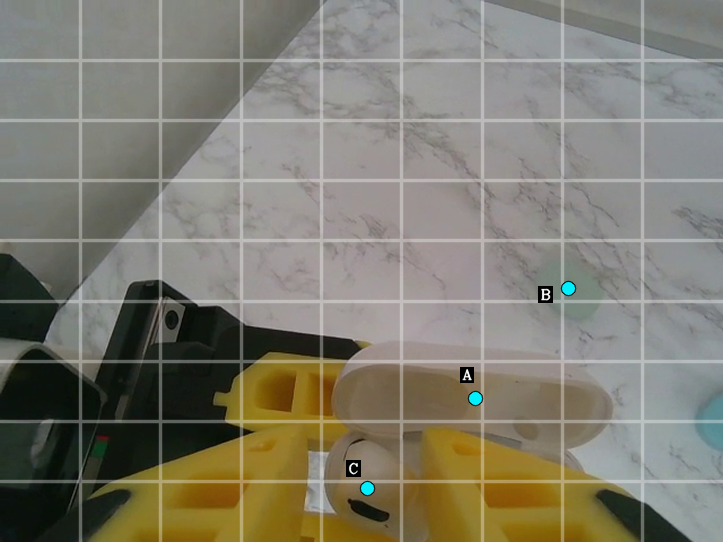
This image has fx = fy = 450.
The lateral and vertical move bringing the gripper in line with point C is 0.1 centimetres right and 1.0 centimetres down.
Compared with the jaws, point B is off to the right.
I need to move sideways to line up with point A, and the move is 2.4 centimetres right.
